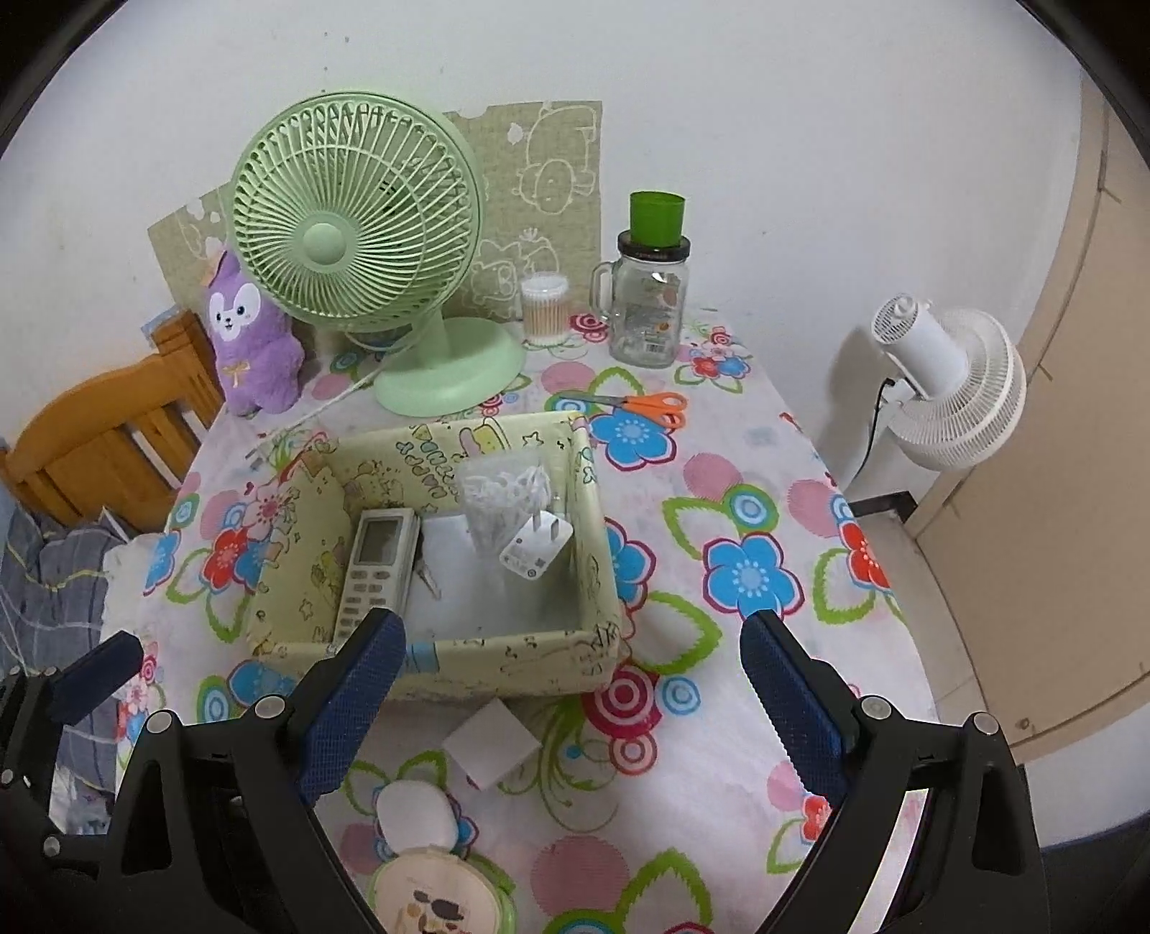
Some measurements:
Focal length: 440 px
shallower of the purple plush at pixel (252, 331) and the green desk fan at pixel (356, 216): the green desk fan
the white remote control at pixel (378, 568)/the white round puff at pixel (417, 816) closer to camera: the white round puff
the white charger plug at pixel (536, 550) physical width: 0.028 metres
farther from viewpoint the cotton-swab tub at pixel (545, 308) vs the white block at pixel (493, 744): the cotton-swab tub
